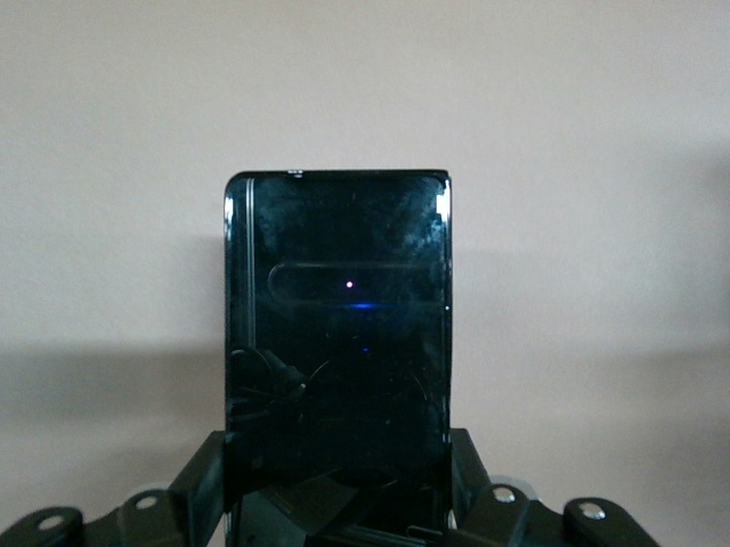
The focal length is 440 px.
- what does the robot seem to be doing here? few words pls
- holding up a phone-like slab
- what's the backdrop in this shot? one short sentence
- It's a plain, pale wall-like surface with some soft shadows.
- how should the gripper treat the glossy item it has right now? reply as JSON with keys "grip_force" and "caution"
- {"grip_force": "gentle but firm", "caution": "smooth shiny surface may slip or scratch, so avoid squeezing hard or dropping it"}
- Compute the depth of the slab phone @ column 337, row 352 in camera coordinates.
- 5.4 inches
